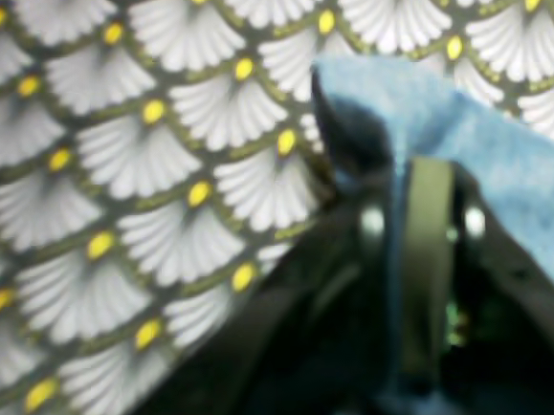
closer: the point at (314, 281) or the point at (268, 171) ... point at (314, 281)
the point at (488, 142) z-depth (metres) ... 0.118
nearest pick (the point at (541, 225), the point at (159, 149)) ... point at (541, 225)
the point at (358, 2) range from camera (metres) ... 0.156
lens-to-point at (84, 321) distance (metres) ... 0.152
